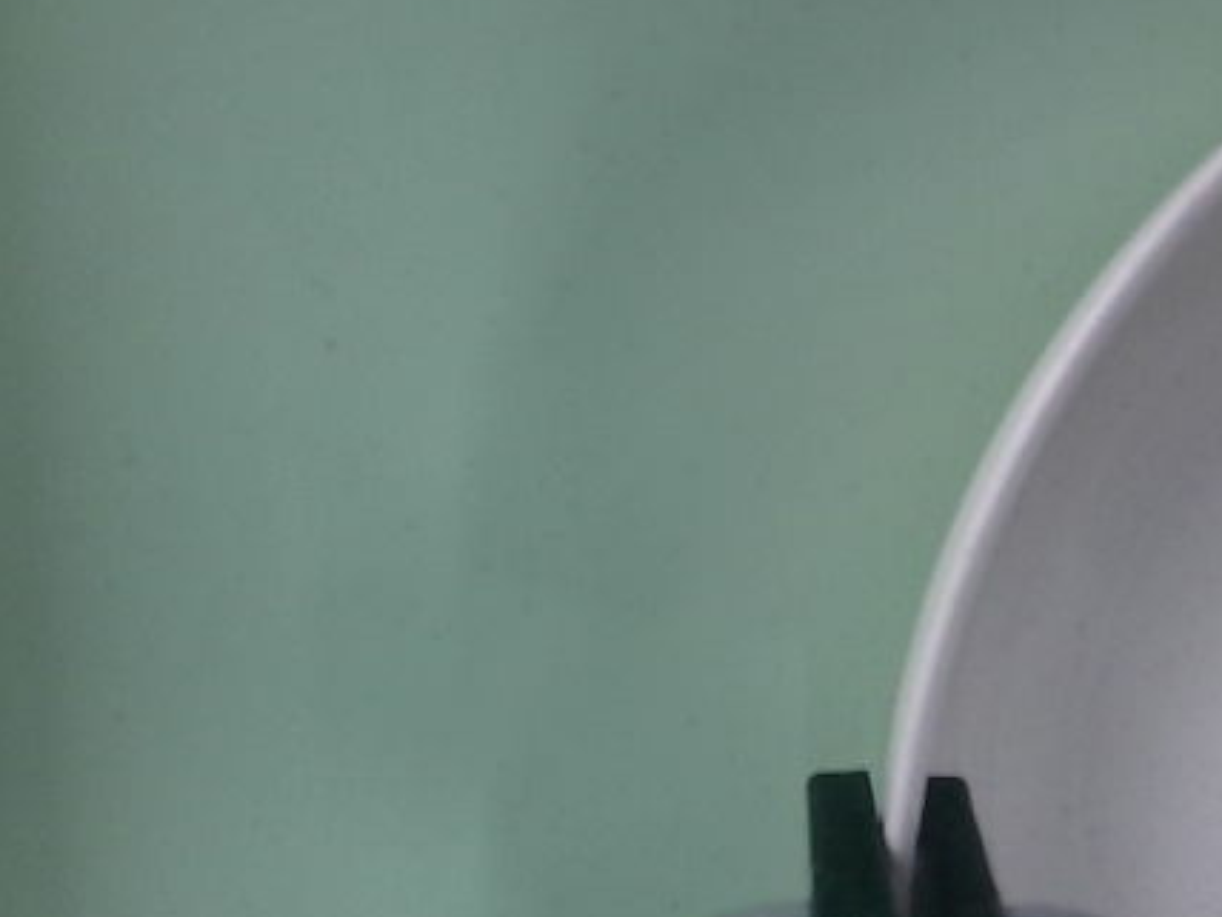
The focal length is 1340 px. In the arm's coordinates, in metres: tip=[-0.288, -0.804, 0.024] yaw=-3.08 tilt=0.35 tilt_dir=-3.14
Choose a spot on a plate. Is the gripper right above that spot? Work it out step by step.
Plate: pixel (1117, 607)
Where the gripper would land: (890, 867)
Gap right in the image ≈ 0.030 m
Gap up in the image ≈ 0.029 m
Image right, in the arm's axes = (cos(yaw), sin(yaw)) = (cos(-3.08), sin(-3.08)) = (-0.998, -0.062)
Image up, in the arm's axes = (-sin(yaw), cos(yaw)) = (0.062, -0.998)
Move = gap right × image right + gap up × image up = 0.030 × (-0.998, -0.062) + 0.029 × (0.062, -0.998) = (-0.028, -0.031) m
Goal = tip + move = (-0.288, -0.804) + (-0.028, -0.031) = (-0.316, -0.835) m
Distance to move = √((-0.028)² + (-0.031)²) = 0.042 m
Lined up (within 0.02 m)? 0.042 ≥ 0.02, so no
